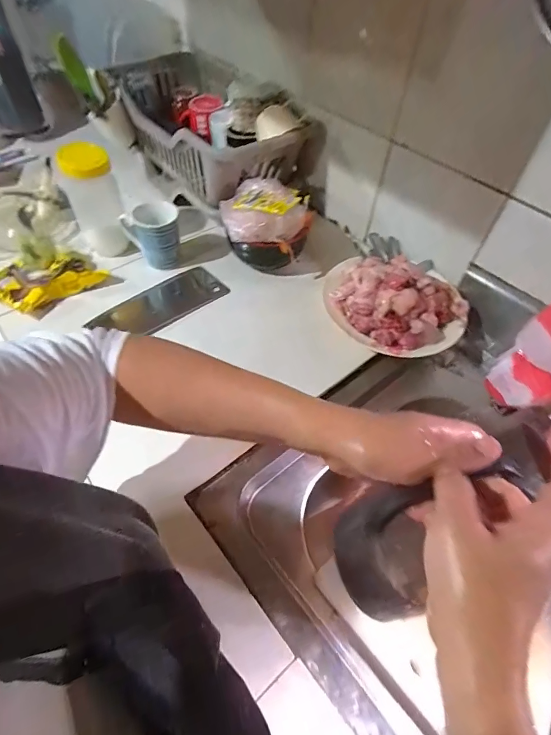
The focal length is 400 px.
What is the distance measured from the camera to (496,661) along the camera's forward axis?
0.17 m

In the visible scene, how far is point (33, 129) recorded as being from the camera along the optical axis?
3.093ft

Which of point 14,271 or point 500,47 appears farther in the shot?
point 14,271

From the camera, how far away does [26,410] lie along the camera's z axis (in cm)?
24.4

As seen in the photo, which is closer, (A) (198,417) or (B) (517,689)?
(B) (517,689)

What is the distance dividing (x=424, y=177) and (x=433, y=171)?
0.58 inches

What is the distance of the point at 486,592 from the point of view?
0.18 metres

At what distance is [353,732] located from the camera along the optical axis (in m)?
0.35

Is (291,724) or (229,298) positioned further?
(229,298)

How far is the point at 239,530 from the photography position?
454mm

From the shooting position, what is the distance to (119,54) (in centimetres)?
101.8

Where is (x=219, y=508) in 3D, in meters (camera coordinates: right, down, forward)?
(-0.065, 0.163, 0.457)

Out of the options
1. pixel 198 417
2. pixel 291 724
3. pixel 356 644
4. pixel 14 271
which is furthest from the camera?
pixel 14 271

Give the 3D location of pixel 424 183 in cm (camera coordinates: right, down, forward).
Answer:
(24.1, -29.8, 64.2)

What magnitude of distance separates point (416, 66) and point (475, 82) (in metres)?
0.08

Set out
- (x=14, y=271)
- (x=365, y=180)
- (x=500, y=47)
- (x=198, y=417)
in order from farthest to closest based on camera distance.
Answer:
(x=365, y=180) → (x=14, y=271) → (x=500, y=47) → (x=198, y=417)

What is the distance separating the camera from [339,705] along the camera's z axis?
0.36m

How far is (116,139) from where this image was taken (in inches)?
31.35

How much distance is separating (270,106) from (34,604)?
0.75 metres

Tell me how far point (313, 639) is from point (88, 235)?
678 mm

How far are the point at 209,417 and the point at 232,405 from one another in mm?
21

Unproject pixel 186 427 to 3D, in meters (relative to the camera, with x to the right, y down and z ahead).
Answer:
(-0.071, 0.048, 0.317)

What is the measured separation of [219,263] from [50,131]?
0.62 m
